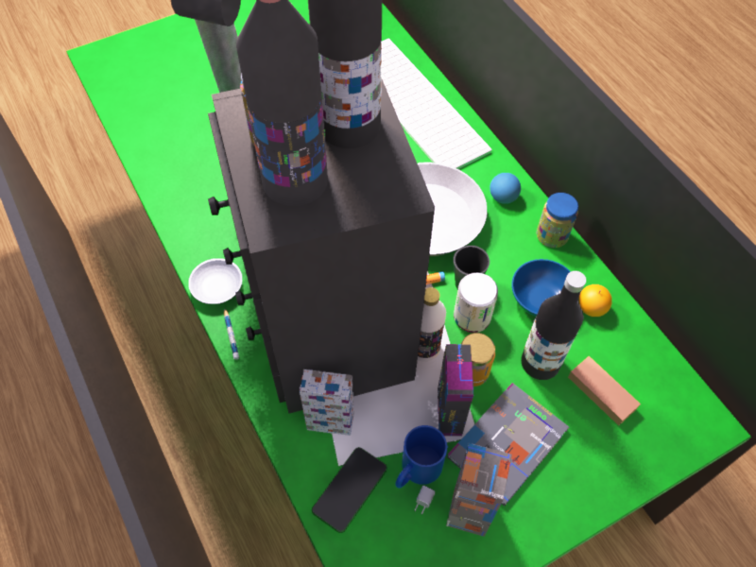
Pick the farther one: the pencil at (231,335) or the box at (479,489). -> I'd go with the pencil.
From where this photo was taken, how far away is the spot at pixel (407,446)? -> 1.34 m from the camera.
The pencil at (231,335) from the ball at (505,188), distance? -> Somewhere around 0.65 m.
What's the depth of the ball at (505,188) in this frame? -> Roughly 1.62 m.
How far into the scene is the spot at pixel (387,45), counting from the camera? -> About 1.91 m from the camera.
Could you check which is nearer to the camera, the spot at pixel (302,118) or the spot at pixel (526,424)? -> That's the spot at pixel (302,118).
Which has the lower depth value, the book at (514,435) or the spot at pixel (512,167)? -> the book at (514,435)
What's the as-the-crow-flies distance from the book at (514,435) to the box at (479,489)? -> Around 0.28 m.
